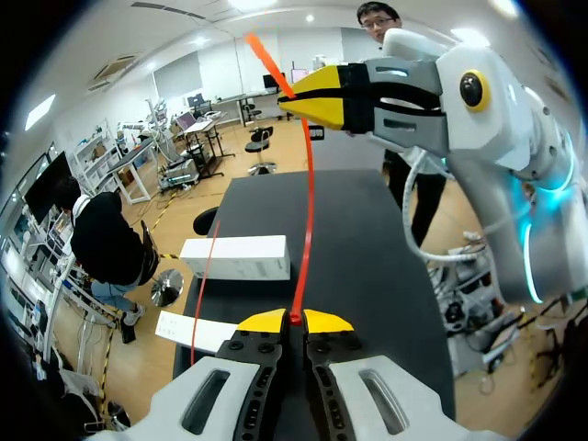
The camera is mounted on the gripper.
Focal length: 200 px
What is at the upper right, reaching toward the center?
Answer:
A robot arm with a yellow-tipped gripper
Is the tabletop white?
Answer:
No, the tabletop is dark grey or black.
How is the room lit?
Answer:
The room is brightly lit by white ceiling lights.
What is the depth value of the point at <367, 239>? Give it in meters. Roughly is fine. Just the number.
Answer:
0.57
